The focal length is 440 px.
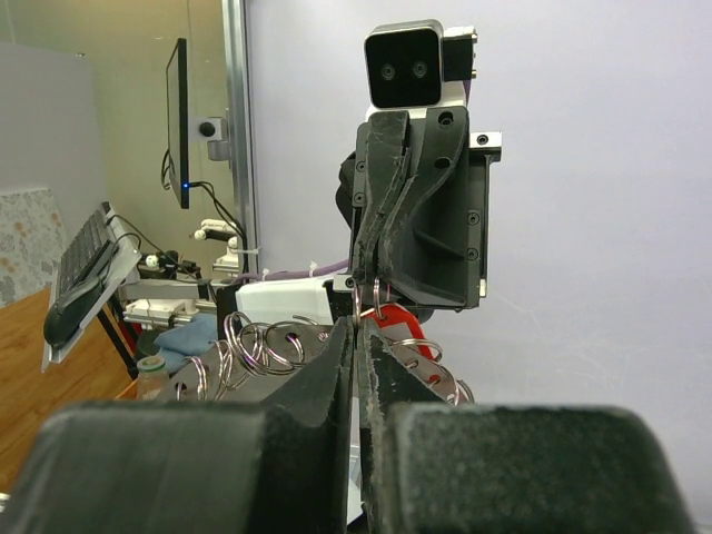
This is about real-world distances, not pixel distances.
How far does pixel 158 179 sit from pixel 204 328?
5.520 feet

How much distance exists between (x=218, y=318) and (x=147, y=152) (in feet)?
7.380

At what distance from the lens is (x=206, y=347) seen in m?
1.007

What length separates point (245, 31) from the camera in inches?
25.77

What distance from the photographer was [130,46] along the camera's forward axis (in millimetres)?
2236

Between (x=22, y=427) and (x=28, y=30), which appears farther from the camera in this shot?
(x=28, y=30)

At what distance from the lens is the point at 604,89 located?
577 mm

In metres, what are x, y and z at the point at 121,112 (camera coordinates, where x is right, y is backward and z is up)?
(-1.296, -2.347, 0.866)

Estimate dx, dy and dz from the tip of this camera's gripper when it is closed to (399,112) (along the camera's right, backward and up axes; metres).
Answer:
(0.021, -0.077, 0.101)

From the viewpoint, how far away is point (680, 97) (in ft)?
1.838

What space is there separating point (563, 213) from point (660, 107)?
177mm

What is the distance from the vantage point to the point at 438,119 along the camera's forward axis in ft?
0.718

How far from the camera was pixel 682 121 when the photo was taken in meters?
0.567

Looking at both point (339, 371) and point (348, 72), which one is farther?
point (348, 72)

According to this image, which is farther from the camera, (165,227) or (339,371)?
(165,227)

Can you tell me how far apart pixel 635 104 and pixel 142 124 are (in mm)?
2422

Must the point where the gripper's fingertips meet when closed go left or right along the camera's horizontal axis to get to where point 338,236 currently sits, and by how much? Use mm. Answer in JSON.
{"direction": "left", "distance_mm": 35}

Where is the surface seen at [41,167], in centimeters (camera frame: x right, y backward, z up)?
(-154.2, -208.5, 50.7)

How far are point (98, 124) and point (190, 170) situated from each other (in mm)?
2093

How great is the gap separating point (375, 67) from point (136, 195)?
2599mm

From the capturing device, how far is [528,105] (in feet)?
1.983

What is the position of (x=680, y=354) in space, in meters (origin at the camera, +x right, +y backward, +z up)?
(0.487, -0.655, -0.125)

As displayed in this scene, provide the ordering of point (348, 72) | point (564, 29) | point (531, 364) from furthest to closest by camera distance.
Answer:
point (531, 364) > point (348, 72) > point (564, 29)

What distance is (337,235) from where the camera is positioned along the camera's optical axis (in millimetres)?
726

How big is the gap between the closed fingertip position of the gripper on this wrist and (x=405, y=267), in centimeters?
3.0

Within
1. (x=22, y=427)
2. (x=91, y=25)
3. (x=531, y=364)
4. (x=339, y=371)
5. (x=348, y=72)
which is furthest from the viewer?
(x=91, y=25)

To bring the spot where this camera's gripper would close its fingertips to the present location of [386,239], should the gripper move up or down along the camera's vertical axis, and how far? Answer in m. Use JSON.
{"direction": "up", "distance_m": 0.030}
